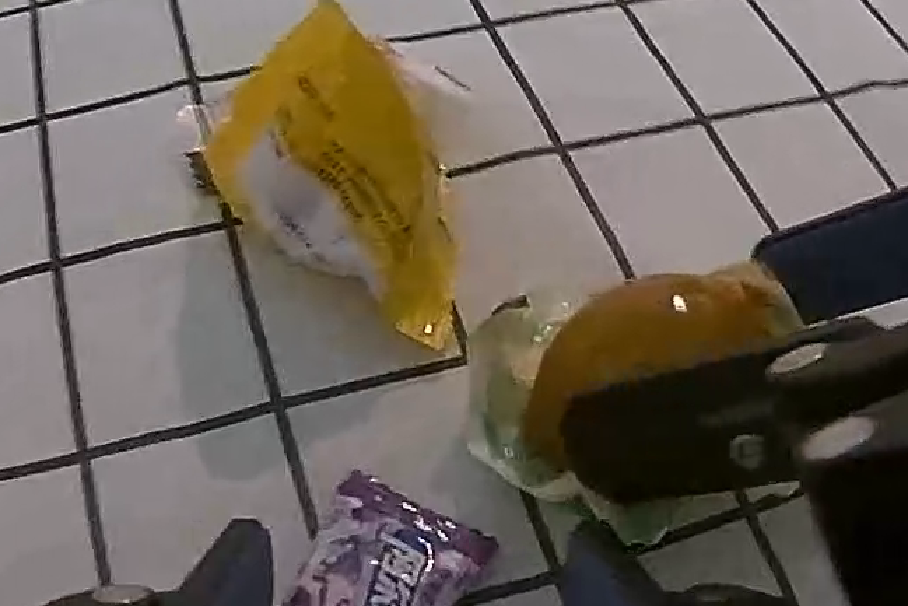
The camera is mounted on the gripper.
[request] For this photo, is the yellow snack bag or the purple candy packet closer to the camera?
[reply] The purple candy packet
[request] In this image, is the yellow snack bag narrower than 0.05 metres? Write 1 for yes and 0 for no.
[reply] 1
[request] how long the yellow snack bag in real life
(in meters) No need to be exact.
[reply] Approx. 0.05 metres
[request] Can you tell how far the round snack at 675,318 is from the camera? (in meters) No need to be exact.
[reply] Approx. 0.18 metres
